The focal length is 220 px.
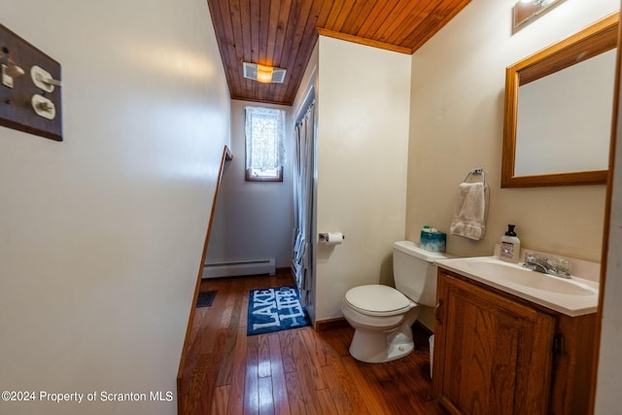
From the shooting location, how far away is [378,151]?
1830 millimetres

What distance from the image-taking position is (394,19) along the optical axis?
154 cm

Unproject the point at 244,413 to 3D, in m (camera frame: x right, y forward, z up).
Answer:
(-0.35, 1.12, -1.08)

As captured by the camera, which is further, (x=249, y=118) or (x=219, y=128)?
(x=249, y=118)

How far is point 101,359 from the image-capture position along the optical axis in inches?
18.9

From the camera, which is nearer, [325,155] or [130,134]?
[130,134]

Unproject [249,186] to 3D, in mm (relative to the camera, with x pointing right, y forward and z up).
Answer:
(-832, 2900, 288)

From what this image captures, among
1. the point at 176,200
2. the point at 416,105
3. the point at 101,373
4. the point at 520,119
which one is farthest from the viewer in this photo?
the point at 416,105

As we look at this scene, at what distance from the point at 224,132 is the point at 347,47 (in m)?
1.37

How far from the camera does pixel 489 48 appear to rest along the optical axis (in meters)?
1.26

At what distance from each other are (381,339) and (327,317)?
18.7 inches

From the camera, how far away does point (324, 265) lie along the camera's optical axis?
1.77 m

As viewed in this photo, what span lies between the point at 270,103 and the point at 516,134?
2.62 m

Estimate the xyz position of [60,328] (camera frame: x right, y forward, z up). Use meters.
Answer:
(-0.44, 0.38, -0.22)

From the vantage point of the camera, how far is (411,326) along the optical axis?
5.51ft

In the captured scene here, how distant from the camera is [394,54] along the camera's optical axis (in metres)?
1.81

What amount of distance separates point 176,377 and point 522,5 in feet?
7.92

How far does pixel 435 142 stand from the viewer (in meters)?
1.61

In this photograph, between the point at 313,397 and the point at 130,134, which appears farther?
the point at 313,397

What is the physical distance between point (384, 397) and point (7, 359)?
4.97ft

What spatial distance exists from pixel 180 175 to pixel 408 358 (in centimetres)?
183

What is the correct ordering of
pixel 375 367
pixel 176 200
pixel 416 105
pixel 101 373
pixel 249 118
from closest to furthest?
pixel 101 373 → pixel 176 200 → pixel 375 367 → pixel 416 105 → pixel 249 118

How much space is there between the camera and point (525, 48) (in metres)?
1.10
